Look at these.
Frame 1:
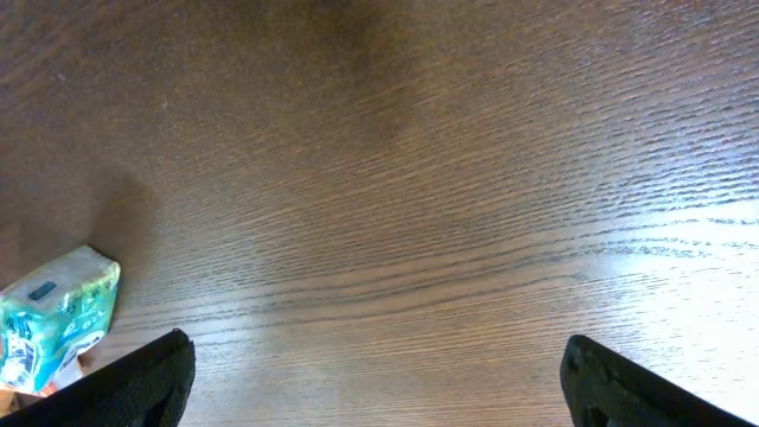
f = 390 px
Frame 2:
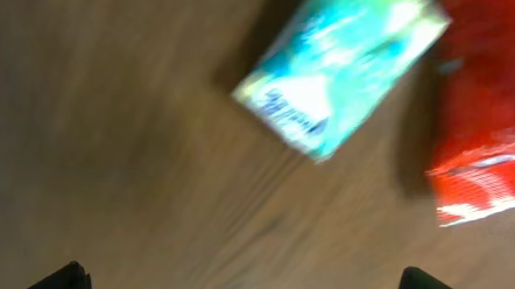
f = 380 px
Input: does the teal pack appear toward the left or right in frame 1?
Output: Left.
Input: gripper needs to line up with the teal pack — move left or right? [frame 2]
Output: Right.
